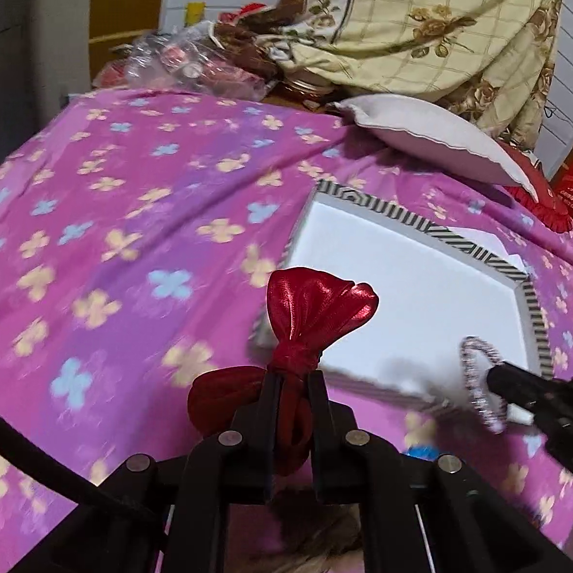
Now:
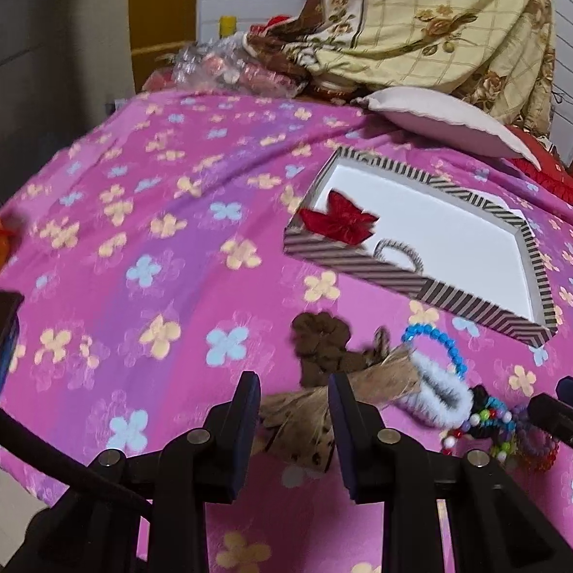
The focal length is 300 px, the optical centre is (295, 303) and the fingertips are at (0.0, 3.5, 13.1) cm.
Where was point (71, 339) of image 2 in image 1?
[9, 470]
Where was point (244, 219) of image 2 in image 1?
[194, 299]
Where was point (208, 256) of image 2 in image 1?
[150, 364]
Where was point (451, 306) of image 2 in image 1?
[452, 417]
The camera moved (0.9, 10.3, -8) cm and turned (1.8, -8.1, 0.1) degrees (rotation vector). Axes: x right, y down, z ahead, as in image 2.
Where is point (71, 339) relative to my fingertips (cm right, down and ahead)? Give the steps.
In image 1: (9, 470)
Lens distortion: too large to triangulate
Depth by eye ≈ 22.9 cm
Right of the camera ≈ -21.7 cm
Down from the camera ≈ 3.4 cm
From the fingertips = (right, down, depth) - fingertips = (-21.7, 3.4, 22.9) - (0.0, 3.5, 13.1) = (-21.7, -0.1, 9.8) cm
Would closing now pinch that exact spot? no
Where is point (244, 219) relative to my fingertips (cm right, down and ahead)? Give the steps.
In image 1: (194, 299)
Lens distortion: small
With the camera's turn undone = (194, 299) rotated by (-1.8, 8.1, -0.1) degrees = (239, 309)
Disparity in y = 309 - 219 = 90 px
Pixels from centre = 309 - 303 = 6 px
Depth = (focal length × move down - pixels from centre × move ahead) / disparity = (300 × 10.3 - 6 × (-8)) / 90 = (3090 - (-48)) / 90 = 3138 / 90 = 34.9 cm
Right of the camera ≈ -6.2 cm
Down from the camera ≈ -10.2 cm
From the fingertips = (right, down, depth) - fingertips = (-6.2, -10.2, 34.9) - (0.0, 3.5, 13.1) = (-6.2, -13.7, 21.8) cm
Would closing now pinch that exact spot? no
